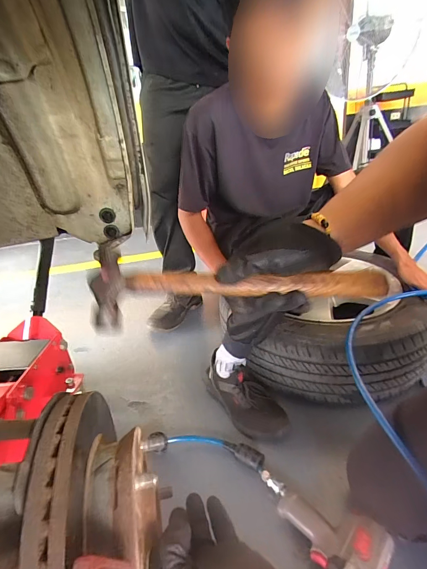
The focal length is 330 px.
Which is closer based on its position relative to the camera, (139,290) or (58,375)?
(139,290)

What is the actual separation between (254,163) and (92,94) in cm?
55.5

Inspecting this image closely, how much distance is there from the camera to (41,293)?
1.001 m

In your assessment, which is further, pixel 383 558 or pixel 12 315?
pixel 12 315

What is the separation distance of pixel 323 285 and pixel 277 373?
20.29 inches

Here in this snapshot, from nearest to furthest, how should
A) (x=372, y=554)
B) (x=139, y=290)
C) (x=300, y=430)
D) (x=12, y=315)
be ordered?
1. (x=139, y=290)
2. (x=372, y=554)
3. (x=300, y=430)
4. (x=12, y=315)

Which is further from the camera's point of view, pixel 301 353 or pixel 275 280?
pixel 301 353

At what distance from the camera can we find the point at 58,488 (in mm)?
214

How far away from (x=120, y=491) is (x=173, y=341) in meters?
0.908

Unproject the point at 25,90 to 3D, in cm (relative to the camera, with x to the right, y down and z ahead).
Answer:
(-21.5, -22.1, 37.5)

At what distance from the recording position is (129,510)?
243mm

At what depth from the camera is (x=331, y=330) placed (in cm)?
78.3

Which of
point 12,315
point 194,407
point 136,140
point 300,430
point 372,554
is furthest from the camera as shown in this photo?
point 12,315

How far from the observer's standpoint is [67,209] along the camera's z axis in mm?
503

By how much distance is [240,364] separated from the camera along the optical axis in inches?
32.99

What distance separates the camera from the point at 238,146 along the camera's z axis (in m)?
0.827

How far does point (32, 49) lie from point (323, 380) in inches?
31.29

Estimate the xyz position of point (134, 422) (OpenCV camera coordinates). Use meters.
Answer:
(-0.202, 0.353, 0.836)

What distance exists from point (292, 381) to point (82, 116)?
0.710 m

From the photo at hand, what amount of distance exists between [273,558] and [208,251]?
0.688 m

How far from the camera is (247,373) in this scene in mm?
832

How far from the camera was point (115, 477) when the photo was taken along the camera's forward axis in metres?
0.269

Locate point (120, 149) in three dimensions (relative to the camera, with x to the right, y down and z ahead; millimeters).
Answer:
(-126, -183, 445)
